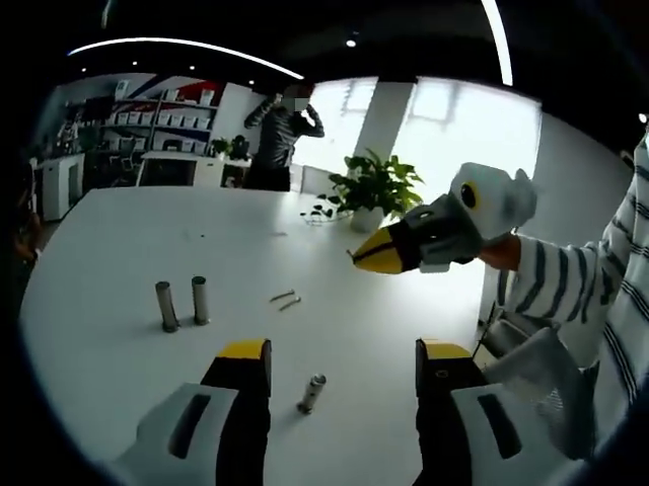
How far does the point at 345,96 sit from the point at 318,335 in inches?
156.20

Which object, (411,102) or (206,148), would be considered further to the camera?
(206,148)

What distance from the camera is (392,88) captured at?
241.4 centimetres

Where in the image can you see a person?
(285, 126)

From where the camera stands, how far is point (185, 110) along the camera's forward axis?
3.073 metres

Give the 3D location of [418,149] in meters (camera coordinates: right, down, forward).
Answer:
(0.985, -1.247, 2.385)

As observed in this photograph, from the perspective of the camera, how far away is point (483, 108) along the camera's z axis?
68.22 inches

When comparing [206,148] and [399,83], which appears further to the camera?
[206,148]

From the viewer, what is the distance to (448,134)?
209.8cm

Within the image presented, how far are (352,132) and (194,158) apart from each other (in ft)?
7.852

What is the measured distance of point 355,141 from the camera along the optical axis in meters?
3.049

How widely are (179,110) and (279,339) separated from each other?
5.382 m

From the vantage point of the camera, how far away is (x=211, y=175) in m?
2.338

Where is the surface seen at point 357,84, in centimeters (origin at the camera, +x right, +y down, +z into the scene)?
(29.9, -281.8, 291.3)

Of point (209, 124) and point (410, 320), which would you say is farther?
point (209, 124)

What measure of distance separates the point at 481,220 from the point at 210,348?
31.9cm

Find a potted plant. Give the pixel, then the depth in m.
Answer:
(375, 186), 0.863 m

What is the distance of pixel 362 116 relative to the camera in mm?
2921

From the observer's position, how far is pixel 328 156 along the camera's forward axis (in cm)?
342.9
